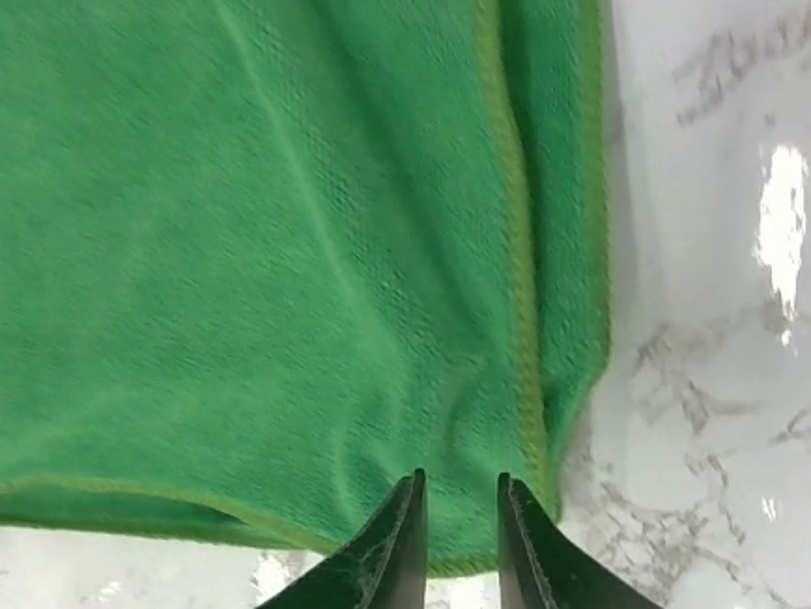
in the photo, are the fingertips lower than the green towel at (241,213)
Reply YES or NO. YES.
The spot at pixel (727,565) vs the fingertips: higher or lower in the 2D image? The spot at pixel (727,565) is lower in the 2D image.
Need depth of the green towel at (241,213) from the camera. The green towel at (241,213) sits about 180 mm away.
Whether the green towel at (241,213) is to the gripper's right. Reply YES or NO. NO.
